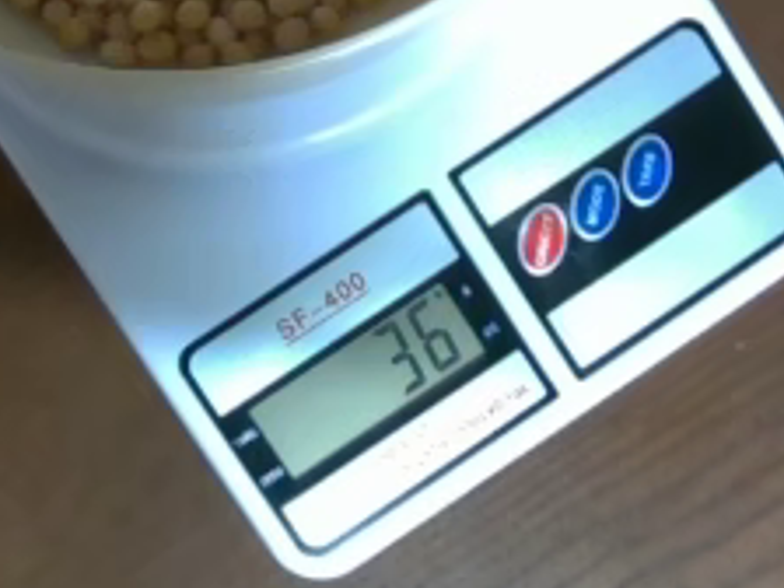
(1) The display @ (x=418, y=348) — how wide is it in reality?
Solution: 19 mm.
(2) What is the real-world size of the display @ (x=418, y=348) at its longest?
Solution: 51 mm.
